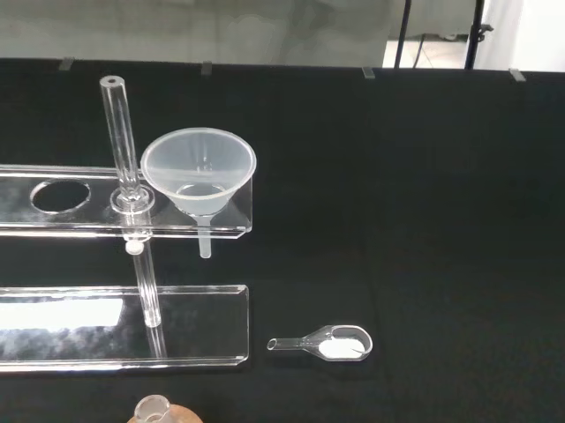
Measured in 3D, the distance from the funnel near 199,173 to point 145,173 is 5 cm.
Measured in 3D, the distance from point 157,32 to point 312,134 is 53 cm.
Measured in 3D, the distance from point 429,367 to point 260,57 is 87 cm.
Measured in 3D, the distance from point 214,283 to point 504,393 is 32 cm.
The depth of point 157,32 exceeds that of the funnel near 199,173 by 72 cm.
